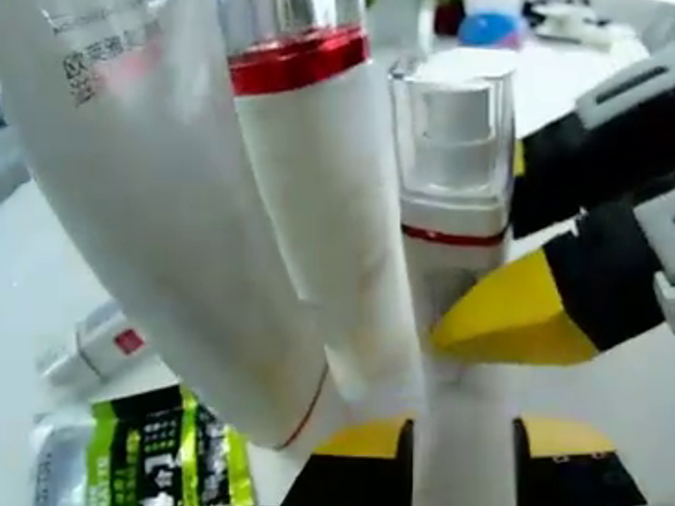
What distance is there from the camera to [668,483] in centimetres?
8.3

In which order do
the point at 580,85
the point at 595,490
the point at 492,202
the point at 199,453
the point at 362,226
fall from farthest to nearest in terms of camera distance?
the point at 580,85, the point at 199,453, the point at 362,226, the point at 492,202, the point at 595,490

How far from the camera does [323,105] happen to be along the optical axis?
0.308ft

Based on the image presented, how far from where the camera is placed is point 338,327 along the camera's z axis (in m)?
0.137

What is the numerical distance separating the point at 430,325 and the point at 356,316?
0.032 m

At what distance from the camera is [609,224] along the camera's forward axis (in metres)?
0.068

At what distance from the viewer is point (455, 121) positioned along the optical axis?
0.244 feet

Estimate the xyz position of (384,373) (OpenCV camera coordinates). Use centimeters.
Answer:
(1.8, 5.1, 16.0)

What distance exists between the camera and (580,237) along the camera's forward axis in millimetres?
73

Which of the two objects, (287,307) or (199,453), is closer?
(287,307)

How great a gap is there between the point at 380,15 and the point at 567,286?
860 millimetres

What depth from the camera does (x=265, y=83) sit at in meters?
0.091

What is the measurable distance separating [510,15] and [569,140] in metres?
0.742

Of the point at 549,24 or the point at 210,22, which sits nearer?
the point at 210,22

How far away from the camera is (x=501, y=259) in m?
0.093

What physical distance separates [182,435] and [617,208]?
181 mm

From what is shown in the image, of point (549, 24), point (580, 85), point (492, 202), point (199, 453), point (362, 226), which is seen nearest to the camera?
point (492, 202)

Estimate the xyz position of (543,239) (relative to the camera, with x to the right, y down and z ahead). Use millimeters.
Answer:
(116, -8, 199)

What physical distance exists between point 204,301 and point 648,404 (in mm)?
159

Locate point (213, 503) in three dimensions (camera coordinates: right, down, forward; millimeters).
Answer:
(-56, 95, 126)

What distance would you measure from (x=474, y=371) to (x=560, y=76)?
508mm

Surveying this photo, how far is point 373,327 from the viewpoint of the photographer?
0.469 feet

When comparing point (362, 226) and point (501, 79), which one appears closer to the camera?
point (501, 79)
